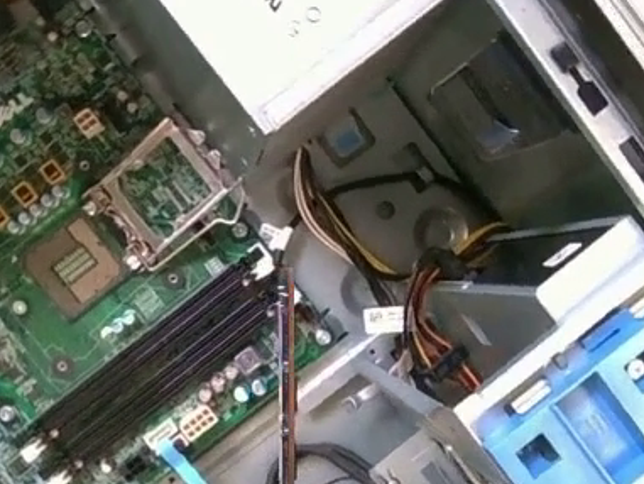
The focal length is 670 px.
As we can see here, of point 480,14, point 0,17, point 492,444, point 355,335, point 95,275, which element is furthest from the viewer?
point 355,335

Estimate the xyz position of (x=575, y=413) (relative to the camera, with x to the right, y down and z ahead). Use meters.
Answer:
(0.081, 0.055, 0.219)

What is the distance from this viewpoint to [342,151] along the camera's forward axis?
1.226 feet

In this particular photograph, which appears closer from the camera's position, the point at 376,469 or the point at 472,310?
the point at 472,310

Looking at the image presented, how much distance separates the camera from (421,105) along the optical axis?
1.214 feet

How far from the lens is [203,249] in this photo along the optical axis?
351mm

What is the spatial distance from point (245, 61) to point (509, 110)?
0.284ft

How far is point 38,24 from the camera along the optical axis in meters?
0.333

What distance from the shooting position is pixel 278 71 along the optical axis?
21.7 centimetres

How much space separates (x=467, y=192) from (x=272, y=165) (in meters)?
0.116

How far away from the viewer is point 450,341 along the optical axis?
1.156 ft

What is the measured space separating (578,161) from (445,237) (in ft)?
0.465

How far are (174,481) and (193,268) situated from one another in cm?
11.9

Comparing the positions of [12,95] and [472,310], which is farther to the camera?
[12,95]

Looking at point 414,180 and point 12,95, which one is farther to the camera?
point 414,180

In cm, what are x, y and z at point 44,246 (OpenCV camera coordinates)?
(-14.4, 0.2, 33.6)

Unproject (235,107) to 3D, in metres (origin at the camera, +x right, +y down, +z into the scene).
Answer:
(-0.029, -0.044, 0.223)

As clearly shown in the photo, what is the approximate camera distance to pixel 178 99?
1.107 ft

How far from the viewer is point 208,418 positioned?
1.111 ft

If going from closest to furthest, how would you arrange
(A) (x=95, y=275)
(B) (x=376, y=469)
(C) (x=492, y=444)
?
(C) (x=492, y=444) < (B) (x=376, y=469) < (A) (x=95, y=275)

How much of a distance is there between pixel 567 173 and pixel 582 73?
48mm

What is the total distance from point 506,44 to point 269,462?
24.3 cm

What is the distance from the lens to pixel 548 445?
8.38 inches
